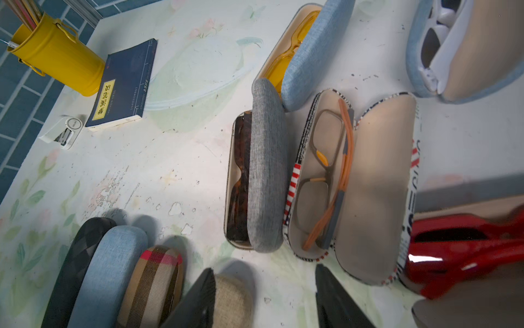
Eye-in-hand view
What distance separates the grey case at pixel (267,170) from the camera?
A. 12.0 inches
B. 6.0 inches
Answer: B
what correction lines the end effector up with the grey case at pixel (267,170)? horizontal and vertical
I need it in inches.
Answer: right 0.1 inches and up 0.7 inches
